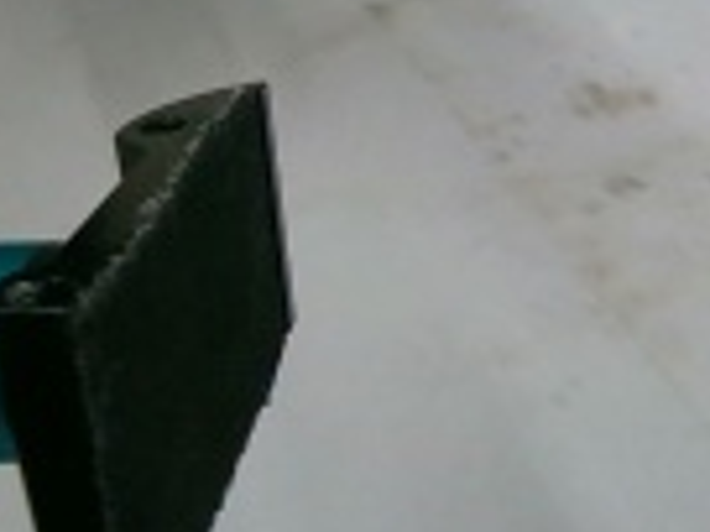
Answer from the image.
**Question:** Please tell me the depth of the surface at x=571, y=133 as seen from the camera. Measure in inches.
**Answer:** Roughly 10.8in from the viewpoint.

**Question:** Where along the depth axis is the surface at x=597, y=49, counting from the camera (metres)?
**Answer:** Somewhere near 0.292m.

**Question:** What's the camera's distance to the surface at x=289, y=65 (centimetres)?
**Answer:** Maybe 30.8cm.

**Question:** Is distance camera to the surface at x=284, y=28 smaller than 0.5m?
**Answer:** yes

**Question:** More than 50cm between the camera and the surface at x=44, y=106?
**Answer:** no

